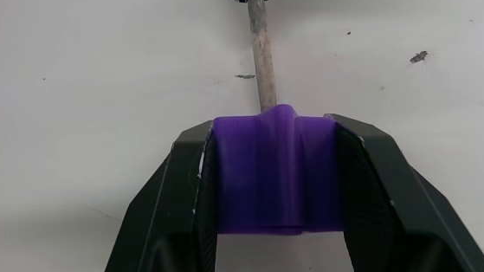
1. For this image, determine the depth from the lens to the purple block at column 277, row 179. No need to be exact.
Its depth is about 3 in.
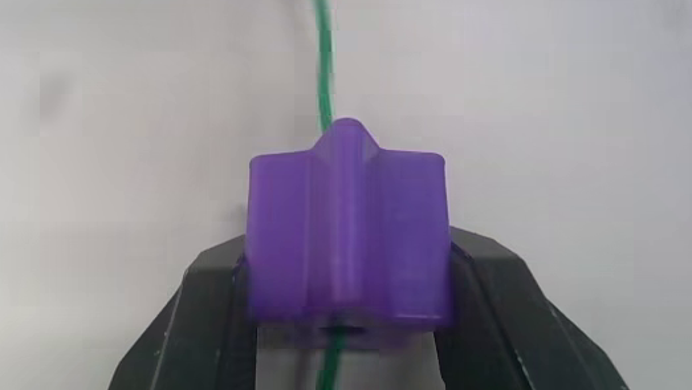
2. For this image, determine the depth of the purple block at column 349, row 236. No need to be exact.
Its depth is about 3 in.
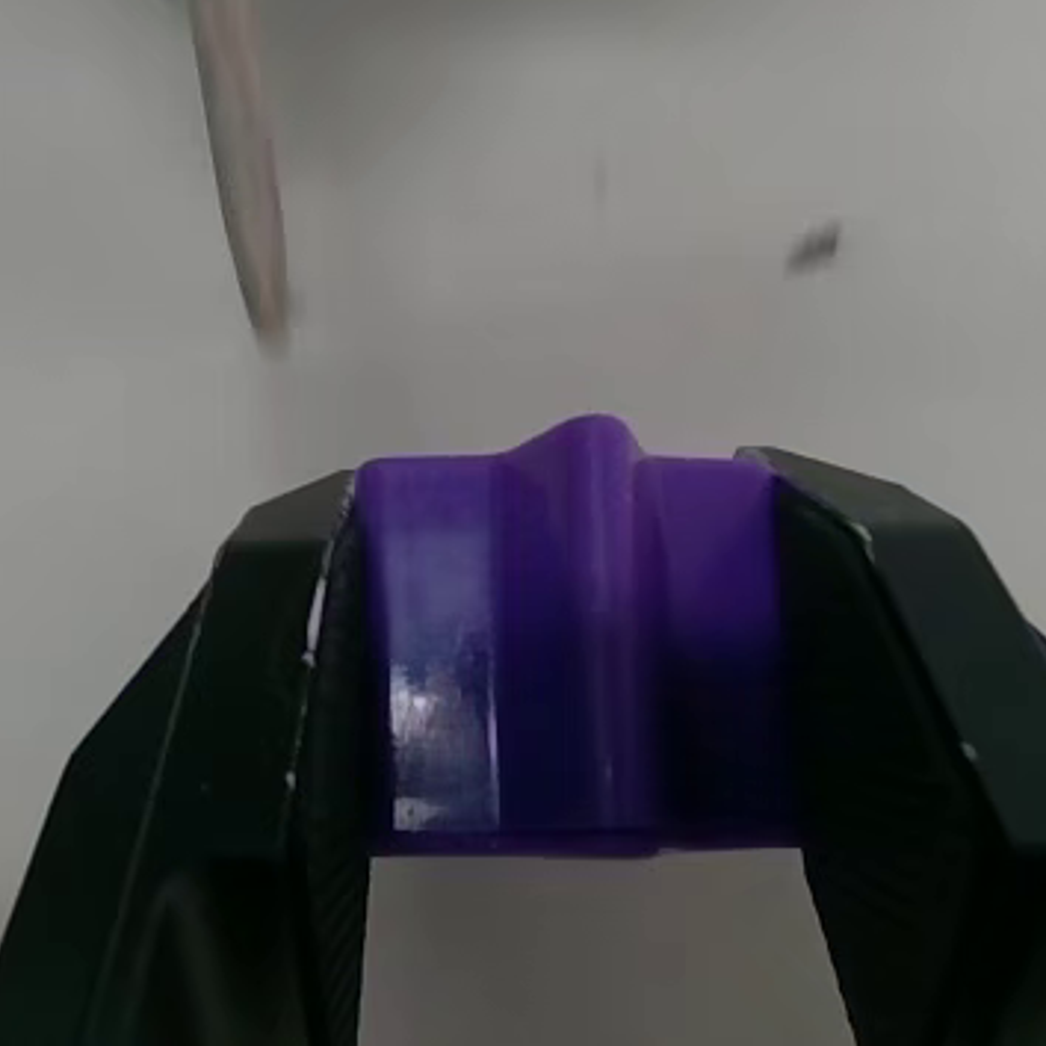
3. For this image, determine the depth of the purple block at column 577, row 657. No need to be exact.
Its depth is about 3 in.
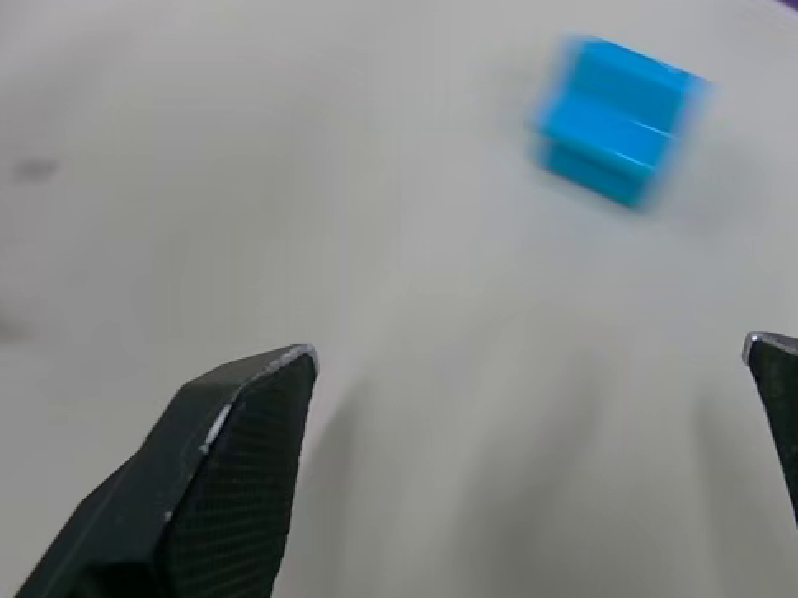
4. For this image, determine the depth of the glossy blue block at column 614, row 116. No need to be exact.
Its depth is about 6 in.
